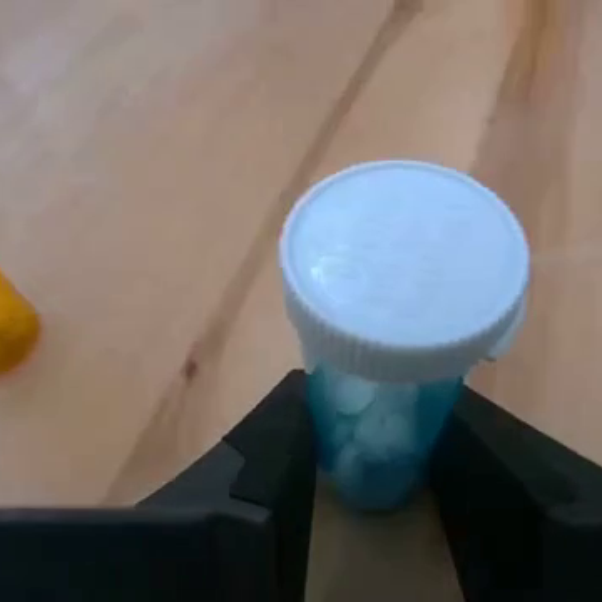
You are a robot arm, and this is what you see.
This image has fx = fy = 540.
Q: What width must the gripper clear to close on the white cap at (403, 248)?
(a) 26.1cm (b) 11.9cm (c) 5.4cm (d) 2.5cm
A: (d)
